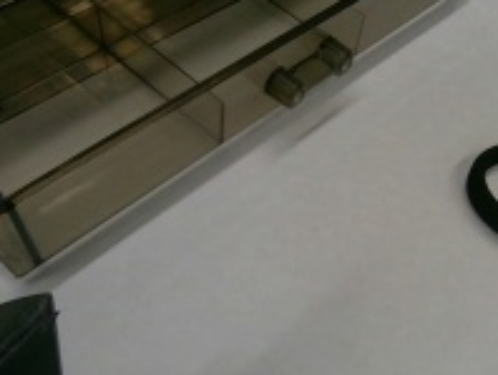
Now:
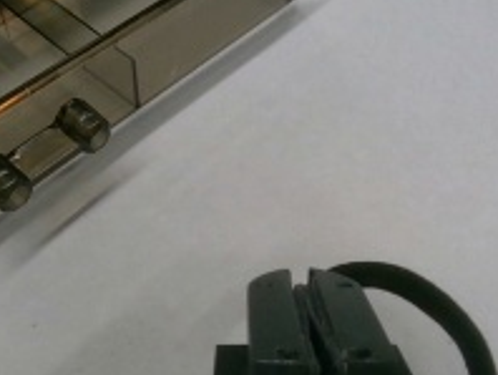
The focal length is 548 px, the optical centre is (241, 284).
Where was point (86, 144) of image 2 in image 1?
[337, 69]
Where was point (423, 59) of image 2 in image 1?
out of view
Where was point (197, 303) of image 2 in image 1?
[412, 185]
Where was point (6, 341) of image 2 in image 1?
[281, 199]
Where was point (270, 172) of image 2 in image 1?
[454, 105]
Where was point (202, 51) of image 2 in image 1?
[398, 19]
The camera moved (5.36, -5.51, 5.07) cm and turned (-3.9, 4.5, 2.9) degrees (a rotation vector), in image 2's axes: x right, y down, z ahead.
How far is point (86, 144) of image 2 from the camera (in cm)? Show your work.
In image 1: (337, 69)
Lens distortion: small
Corrected for the turn = (337, 69) rotated by (3.9, -4.5, -2.9) degrees = (283, 23)
Shift in x = 283 - 86 = 197 px
Pixels from centre = 283 - 241 = 42 px
Depth = (focal length * move right - pixels from centre * move ahead) / shift = (548 * 5.36 - 42 * 5.07) / 197 = (2937.28 - 212.94) / 197 = 2724.34 / 197 = 13.8 cm
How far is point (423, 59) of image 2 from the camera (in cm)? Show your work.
In image 1: out of view, so can't triangulate
Estimated depth ≈ 19.1 cm
